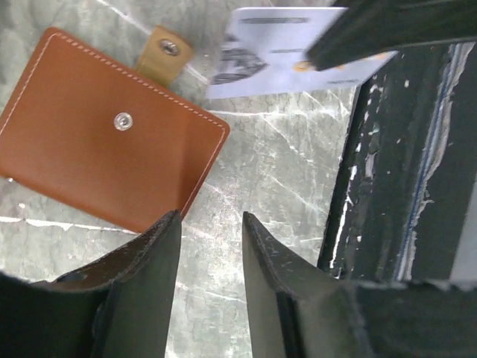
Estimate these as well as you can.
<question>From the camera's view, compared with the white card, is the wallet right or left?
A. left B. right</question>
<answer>A</answer>
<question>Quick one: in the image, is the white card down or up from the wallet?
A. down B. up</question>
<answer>B</answer>
